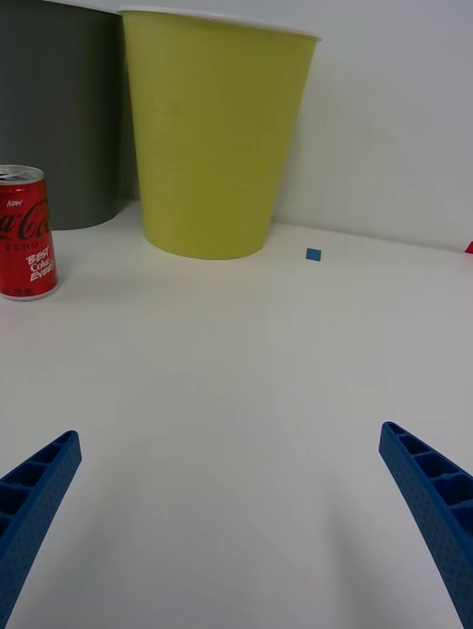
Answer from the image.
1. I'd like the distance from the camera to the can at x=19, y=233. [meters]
~0.319 m
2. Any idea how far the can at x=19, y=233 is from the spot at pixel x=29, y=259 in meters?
~0.024 m
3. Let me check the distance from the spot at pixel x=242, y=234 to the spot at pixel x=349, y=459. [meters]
~0.293 m
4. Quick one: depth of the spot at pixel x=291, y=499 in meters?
~0.218 m
